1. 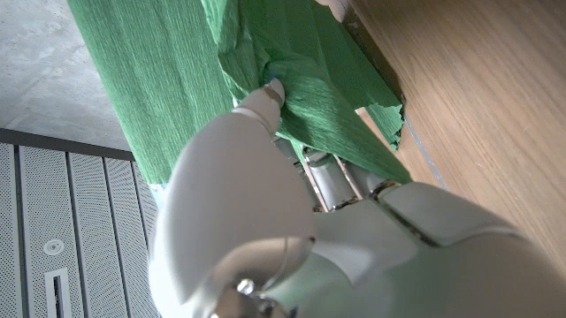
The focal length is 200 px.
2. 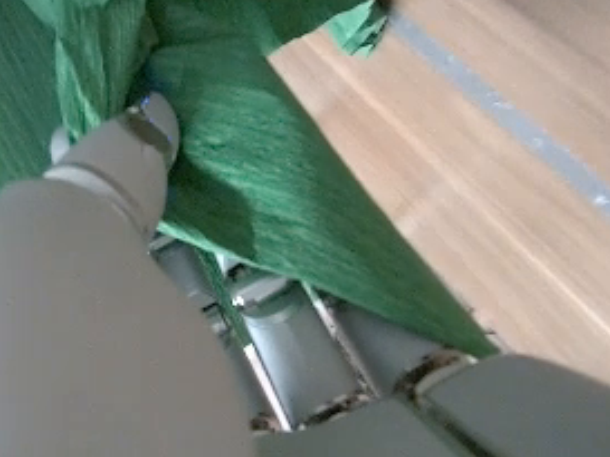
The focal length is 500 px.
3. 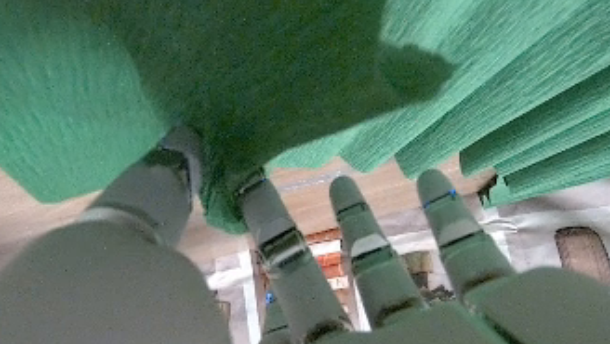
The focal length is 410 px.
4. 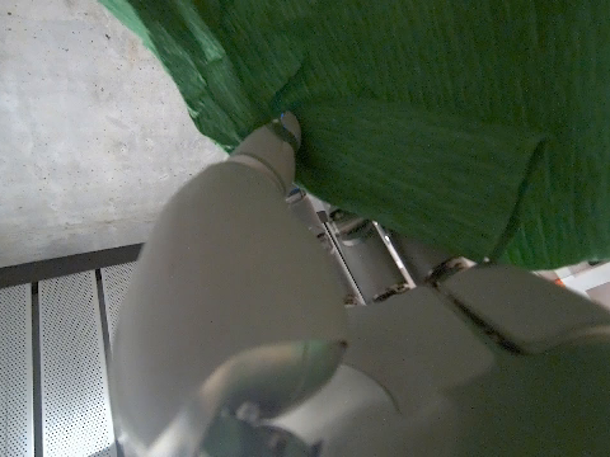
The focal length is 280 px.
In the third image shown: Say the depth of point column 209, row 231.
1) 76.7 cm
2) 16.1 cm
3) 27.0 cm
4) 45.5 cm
4)
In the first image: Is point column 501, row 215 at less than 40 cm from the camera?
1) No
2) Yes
2)
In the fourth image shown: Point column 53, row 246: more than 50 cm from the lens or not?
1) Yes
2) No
1)
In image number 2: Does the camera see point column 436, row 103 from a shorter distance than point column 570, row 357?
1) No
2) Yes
2)
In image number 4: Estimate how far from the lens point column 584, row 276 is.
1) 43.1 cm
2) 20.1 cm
1)
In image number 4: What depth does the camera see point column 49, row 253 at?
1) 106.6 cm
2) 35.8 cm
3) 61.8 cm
1)
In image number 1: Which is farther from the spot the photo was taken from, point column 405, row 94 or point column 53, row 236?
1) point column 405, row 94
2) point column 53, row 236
2)
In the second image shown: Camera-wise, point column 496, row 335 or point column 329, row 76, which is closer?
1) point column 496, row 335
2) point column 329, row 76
2)
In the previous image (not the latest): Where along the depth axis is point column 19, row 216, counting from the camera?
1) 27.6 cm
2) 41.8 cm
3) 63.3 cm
1)
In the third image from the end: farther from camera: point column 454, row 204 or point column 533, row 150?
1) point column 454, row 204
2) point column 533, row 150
1)
